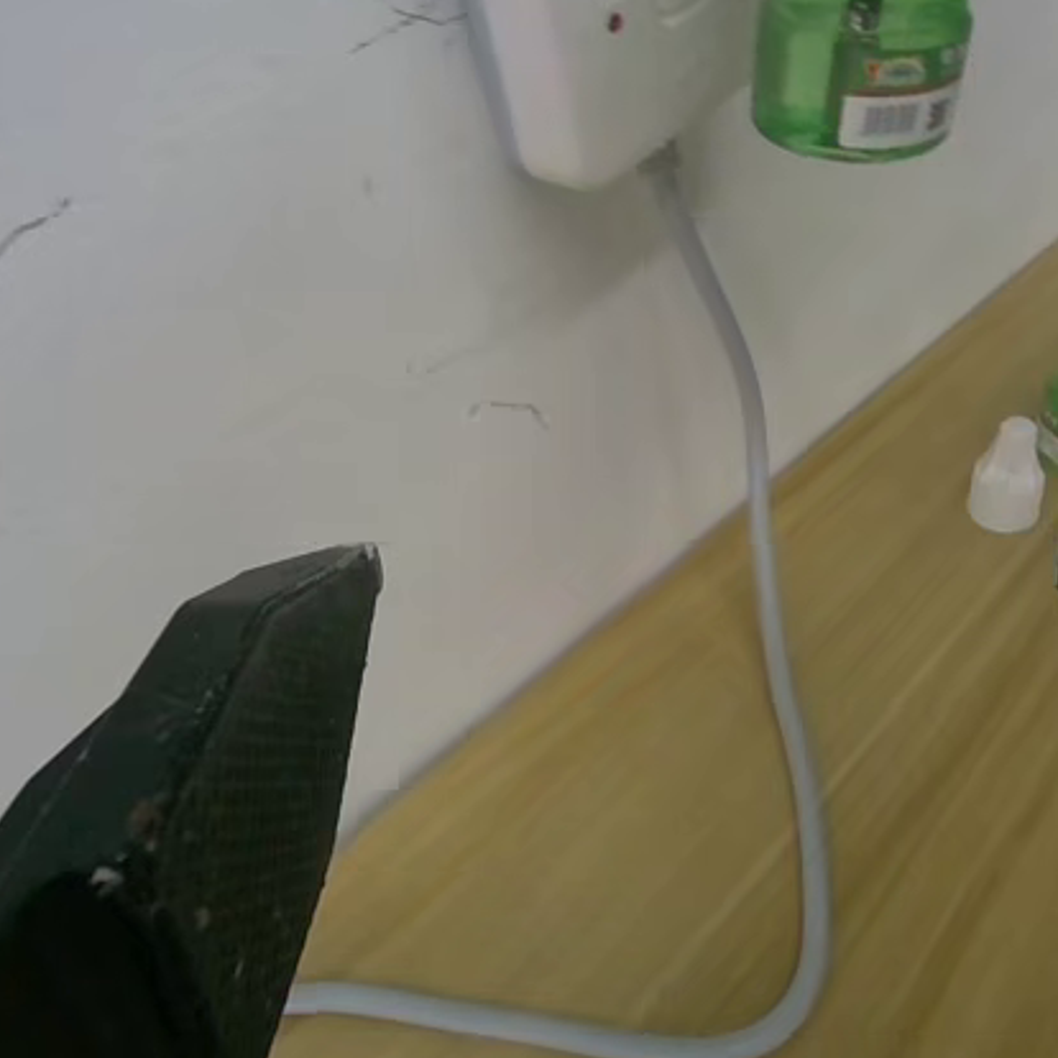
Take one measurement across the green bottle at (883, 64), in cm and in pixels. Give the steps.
True span ≈ 4.2 cm
Edge pixels: (759, 54), (963, 71)
Span in pixels = √((963 − 759)² + (71 − 54)²) = 205 px
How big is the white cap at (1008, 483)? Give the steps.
True span ≈ 4.6 cm
Edge pixels: (1000, 533), (1021, 417)
Span in pixels = √((1021 − 1000)² + (533 − 417)²) = 118 px
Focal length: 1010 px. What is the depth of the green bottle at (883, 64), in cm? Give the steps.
Distance = focal length × true span / span in pixels = 1010 × 4.2 / 205 = 20.7 cm
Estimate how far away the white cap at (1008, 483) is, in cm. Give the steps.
Distance = focal length × true span / span in pixels = 1010 × 4.6 / 118 = 39.4 cm
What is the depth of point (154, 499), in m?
0.211
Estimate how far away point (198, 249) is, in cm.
19.8
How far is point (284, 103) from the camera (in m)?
0.199
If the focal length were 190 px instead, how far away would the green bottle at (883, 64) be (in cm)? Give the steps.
Distance = focal length × true span / span in pixels = 190 × 4.2 / 205 = 3.9 cm
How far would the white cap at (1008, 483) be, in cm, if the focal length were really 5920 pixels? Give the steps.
Distance = focal length × true span / span in pixels = 5920 × 4.6 / 118 = 230.8 cm
